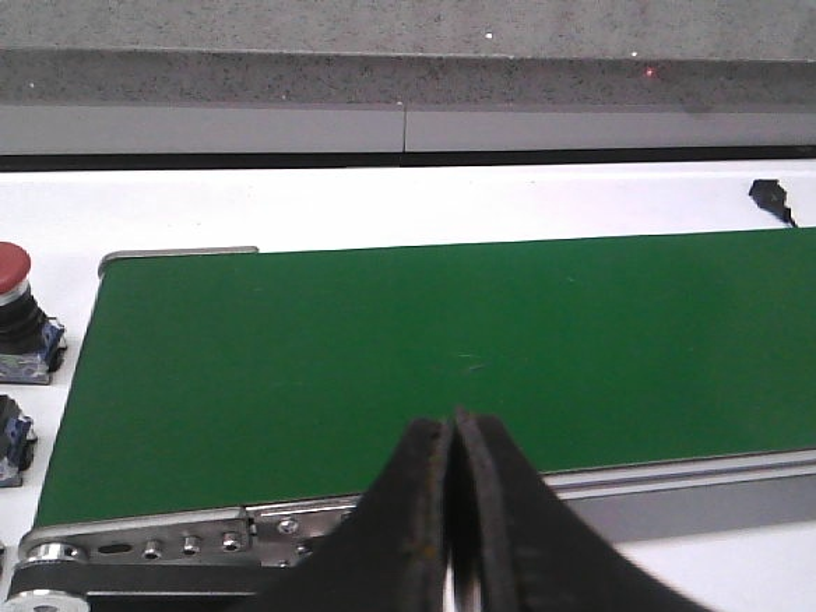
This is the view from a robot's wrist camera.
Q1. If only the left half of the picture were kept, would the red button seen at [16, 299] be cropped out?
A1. No.

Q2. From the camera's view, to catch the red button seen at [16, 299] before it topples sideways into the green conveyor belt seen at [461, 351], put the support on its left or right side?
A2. Right.

